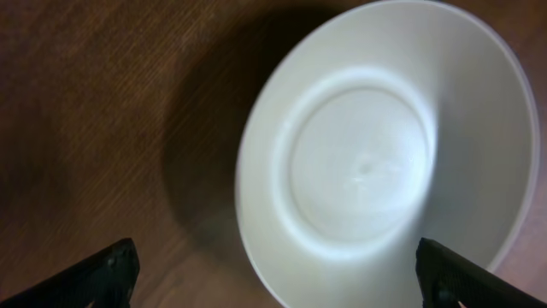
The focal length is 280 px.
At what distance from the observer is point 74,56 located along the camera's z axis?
157mm

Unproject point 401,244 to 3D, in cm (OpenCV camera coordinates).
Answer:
(10.8, 7.6, 23.0)

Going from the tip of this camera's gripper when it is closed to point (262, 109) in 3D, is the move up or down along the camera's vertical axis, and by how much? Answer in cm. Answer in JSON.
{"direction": "up", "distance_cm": 6.1}

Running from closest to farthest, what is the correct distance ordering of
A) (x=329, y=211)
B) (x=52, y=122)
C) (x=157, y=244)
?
(x=52, y=122), (x=157, y=244), (x=329, y=211)

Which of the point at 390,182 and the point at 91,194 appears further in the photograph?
the point at 390,182

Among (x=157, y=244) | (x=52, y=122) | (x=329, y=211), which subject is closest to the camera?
(x=52, y=122)

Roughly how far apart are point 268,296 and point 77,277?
0.168 meters

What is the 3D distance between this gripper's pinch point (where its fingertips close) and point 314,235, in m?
0.123

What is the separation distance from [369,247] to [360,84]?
129 millimetres

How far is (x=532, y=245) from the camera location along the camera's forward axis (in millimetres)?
268

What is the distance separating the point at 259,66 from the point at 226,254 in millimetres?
131

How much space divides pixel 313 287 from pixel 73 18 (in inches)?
8.74

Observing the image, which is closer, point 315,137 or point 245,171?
point 245,171

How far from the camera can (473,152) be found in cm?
20.8

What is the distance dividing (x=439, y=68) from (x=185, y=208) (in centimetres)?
19.8

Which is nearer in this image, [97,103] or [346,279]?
[97,103]

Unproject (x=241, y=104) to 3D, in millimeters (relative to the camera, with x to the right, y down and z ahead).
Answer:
(-19, -32, 183)

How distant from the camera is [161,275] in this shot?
7.37 inches

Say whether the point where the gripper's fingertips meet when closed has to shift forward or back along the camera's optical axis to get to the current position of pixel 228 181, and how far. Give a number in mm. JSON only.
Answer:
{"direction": "forward", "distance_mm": 94}

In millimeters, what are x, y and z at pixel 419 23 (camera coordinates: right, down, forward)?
(90, -79, 167)

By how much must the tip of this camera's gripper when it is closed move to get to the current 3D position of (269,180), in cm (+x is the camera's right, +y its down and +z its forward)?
(-0.1, -1.6, 9.5)

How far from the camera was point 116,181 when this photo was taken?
17.2 cm

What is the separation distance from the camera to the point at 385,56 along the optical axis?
0.185 m

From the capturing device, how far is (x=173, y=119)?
174 millimetres

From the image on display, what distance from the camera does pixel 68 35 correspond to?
0.155 meters

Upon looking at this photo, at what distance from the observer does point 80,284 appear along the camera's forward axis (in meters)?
0.068

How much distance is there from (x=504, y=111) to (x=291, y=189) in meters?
0.155
